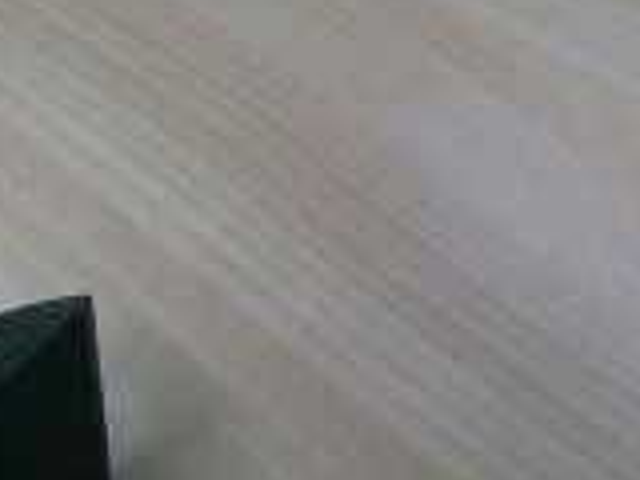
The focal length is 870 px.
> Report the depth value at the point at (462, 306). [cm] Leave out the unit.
10.7
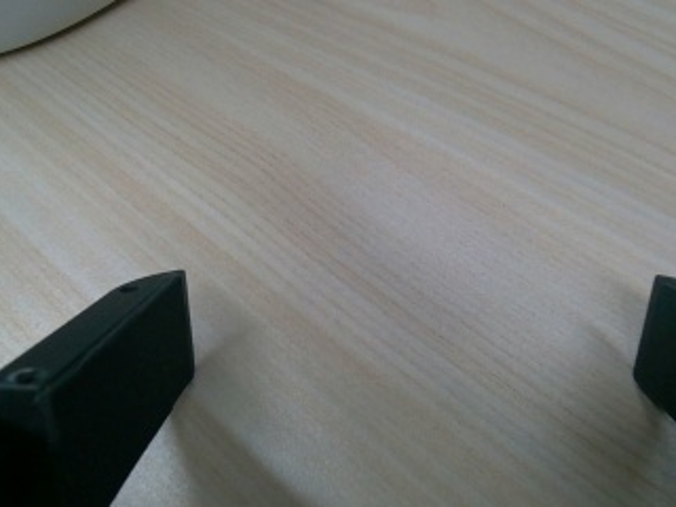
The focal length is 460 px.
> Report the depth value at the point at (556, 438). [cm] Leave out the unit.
9.0
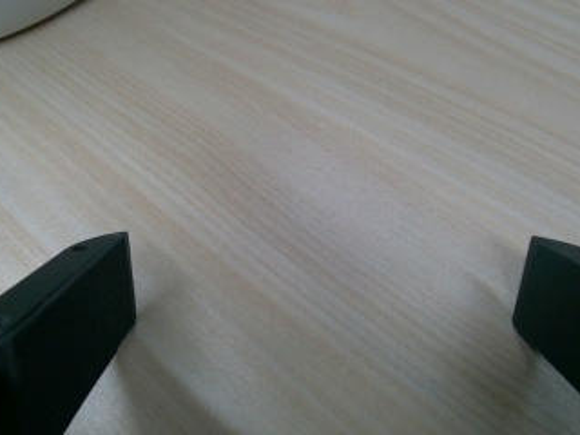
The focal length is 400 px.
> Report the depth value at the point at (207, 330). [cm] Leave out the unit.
9.7
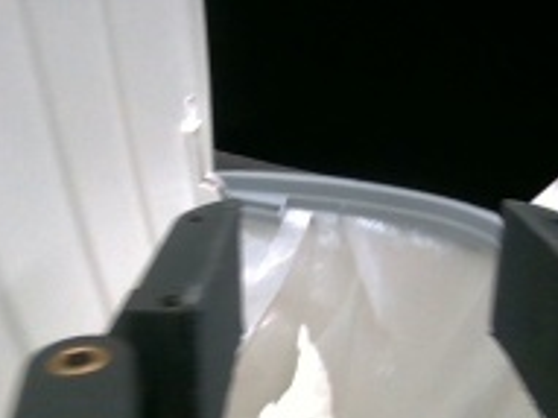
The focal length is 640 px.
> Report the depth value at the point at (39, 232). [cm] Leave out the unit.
14.2
